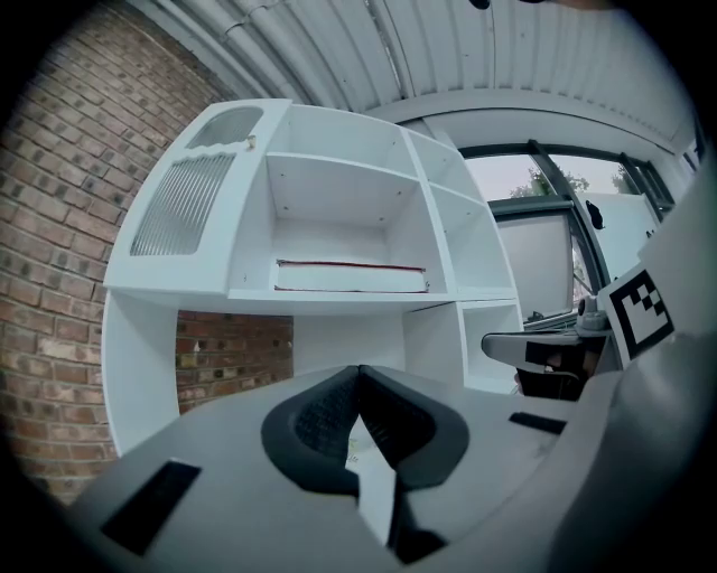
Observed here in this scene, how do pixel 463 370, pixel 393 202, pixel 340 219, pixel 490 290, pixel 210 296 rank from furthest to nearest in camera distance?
pixel 340 219 > pixel 393 202 > pixel 490 290 > pixel 463 370 > pixel 210 296

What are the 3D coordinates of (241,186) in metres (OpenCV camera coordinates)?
(-0.219, -0.185, 0.255)

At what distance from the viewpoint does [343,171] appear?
387 millimetres

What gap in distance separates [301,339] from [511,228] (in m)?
1.790

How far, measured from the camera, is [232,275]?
231mm

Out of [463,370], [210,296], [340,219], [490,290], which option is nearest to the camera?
[210,296]

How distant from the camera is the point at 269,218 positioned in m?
0.435

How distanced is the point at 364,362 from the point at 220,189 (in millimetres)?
929

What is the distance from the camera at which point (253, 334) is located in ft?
2.401

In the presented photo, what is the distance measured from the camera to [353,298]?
279 millimetres

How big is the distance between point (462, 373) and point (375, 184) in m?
0.513

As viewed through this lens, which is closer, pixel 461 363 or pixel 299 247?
pixel 461 363

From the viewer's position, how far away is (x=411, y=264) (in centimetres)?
47.2

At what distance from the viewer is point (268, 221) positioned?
0.430 metres

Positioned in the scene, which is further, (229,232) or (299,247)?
(299,247)

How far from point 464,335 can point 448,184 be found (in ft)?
2.358

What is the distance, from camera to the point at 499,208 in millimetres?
1086

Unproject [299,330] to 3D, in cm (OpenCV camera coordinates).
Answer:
(-35.7, 28.3, 98.5)

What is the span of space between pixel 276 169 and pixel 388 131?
1.580ft

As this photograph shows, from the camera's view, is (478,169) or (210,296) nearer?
(210,296)

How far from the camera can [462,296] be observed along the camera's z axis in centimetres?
34.7

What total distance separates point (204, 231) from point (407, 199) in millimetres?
521

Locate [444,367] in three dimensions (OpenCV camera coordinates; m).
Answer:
(0.200, 0.194, 0.347)
